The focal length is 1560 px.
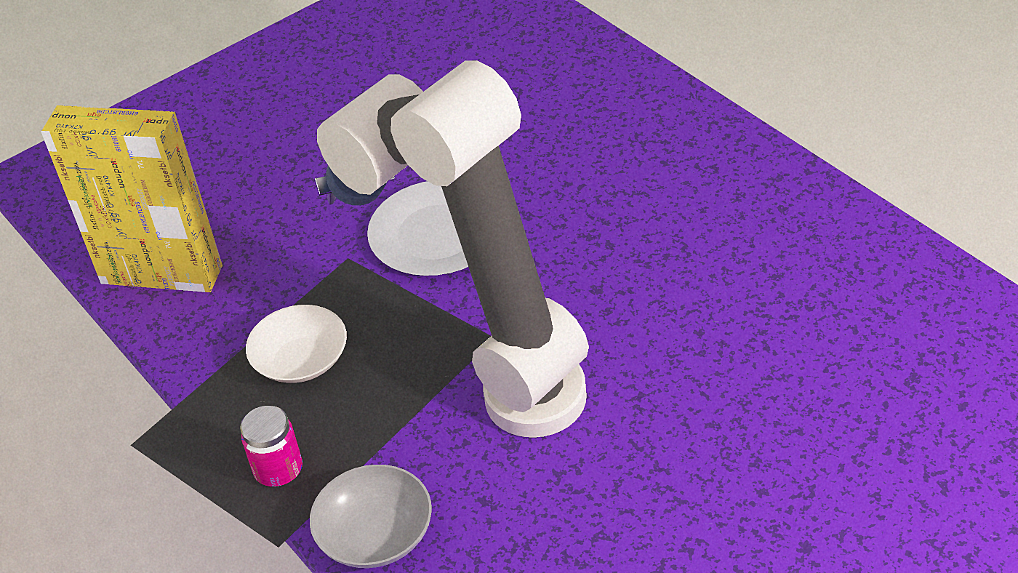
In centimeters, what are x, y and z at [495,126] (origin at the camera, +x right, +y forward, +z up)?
(-1.5, 177.4, 18.1)

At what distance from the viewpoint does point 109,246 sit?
2.23 meters

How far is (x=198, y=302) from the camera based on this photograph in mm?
2254

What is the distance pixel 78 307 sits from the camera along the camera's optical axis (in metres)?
3.52

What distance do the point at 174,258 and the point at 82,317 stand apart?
1.36 m

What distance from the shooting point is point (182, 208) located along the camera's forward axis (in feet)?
7.04

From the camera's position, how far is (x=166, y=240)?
86.65 inches

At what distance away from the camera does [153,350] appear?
86.39 inches

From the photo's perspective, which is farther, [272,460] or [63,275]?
[63,275]

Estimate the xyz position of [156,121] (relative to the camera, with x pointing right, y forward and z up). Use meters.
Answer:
(-0.469, 2.082, 0.219)

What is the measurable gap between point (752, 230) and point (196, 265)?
79.9cm

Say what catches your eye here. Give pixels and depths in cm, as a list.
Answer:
- plate [417,232]: 231.0 cm

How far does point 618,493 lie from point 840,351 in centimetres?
37.3

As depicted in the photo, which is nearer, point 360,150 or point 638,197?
point 360,150

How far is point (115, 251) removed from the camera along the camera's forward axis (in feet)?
7.34

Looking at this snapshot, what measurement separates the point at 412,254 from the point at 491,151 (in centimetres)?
50.8

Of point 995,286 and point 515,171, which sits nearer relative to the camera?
point 995,286

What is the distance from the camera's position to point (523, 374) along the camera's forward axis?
6.356ft
